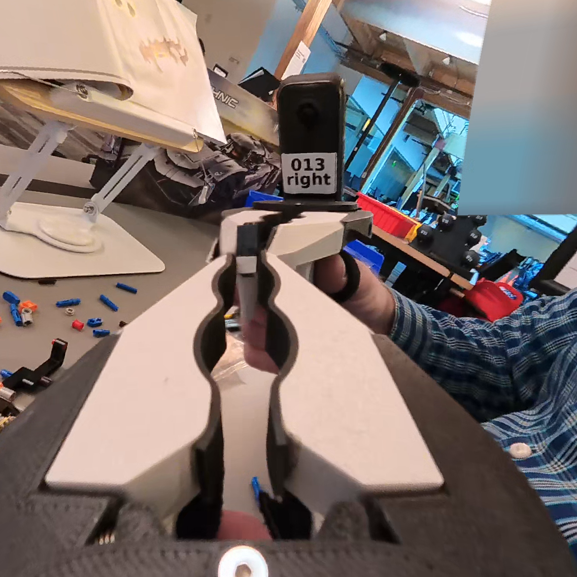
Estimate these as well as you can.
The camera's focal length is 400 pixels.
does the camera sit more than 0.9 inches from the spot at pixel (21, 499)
Yes.
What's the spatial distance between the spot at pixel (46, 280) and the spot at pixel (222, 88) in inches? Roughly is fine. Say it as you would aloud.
Nineteen inches.
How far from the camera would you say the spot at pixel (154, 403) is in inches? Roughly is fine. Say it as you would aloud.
Three inches.
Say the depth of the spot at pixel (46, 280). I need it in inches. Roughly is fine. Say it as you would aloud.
Fourteen inches.
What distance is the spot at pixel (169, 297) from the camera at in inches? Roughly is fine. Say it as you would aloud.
Four inches.
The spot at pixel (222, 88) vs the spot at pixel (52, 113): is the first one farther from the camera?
Yes.
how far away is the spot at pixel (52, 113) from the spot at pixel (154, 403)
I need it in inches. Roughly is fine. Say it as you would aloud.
Thirteen inches.
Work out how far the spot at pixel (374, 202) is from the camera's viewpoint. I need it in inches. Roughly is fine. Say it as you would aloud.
Eighty-one inches.
